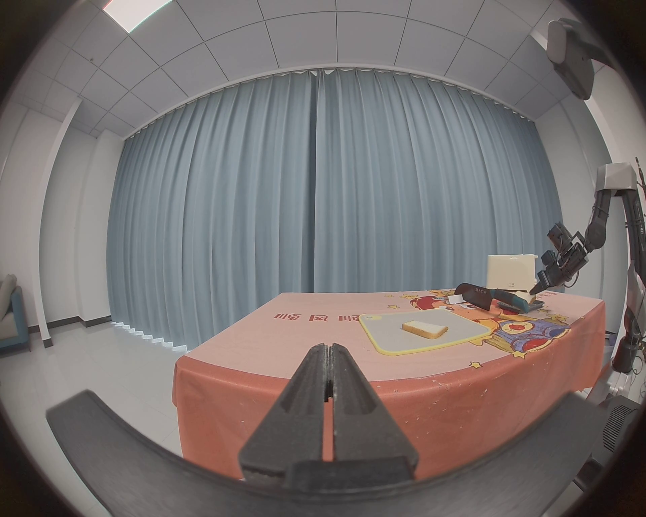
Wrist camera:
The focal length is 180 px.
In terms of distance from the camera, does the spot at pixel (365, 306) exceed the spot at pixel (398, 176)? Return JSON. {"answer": false}
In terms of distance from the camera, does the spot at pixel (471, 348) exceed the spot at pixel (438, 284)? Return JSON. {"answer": false}
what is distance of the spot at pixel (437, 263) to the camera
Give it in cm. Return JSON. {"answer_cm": 117.6}
